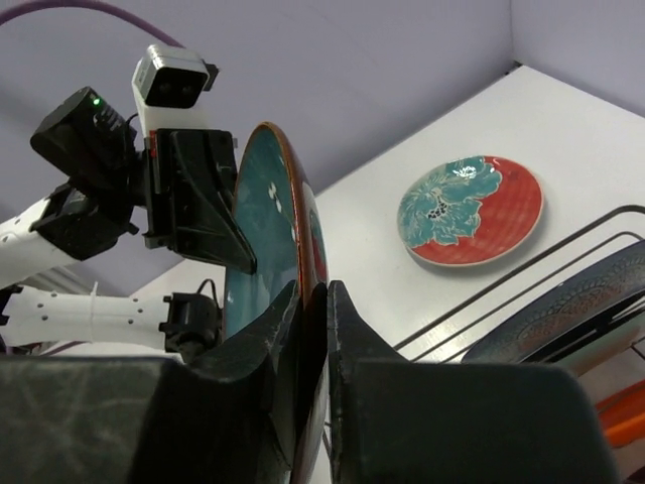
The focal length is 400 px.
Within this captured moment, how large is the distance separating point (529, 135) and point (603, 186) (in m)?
0.16

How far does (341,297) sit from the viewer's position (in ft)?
0.39

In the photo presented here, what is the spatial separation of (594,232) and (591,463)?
0.59 metres

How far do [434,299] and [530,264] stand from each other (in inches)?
5.32

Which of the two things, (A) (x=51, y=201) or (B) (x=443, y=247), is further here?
(B) (x=443, y=247)

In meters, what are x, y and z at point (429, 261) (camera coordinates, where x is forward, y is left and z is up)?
(0.576, -0.143, -0.033)

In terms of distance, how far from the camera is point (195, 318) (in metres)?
0.56

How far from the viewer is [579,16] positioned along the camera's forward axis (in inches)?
23.62

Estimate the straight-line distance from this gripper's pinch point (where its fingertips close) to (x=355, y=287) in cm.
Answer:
49.0

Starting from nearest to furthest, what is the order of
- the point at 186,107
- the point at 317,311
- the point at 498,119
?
the point at 317,311, the point at 186,107, the point at 498,119

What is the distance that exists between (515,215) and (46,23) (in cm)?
72.3

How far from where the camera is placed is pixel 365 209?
2.393ft

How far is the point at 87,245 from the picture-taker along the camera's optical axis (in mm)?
393

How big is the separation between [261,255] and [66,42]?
0.55m

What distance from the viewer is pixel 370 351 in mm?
82

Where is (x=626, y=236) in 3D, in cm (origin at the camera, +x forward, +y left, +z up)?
(49.3, -37.2, 0.3)

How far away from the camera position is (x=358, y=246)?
683 mm

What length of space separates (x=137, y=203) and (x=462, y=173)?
497mm

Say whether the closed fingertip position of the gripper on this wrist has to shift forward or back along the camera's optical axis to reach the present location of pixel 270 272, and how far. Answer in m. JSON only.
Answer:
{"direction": "forward", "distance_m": 0.118}

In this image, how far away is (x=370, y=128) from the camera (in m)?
0.82

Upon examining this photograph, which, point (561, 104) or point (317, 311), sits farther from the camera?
point (561, 104)

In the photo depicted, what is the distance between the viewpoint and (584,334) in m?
0.32

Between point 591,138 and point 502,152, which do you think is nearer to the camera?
point 591,138

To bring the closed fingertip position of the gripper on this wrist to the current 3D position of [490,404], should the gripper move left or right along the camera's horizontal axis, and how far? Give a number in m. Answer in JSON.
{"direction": "right", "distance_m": 0.019}

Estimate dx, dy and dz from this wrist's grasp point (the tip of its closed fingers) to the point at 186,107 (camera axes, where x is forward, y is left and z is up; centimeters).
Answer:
(17.3, 11.2, 12.7)

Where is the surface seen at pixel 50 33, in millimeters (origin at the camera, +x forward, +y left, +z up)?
(566, 406, 297)

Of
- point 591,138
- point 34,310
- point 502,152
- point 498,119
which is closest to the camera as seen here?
point 34,310
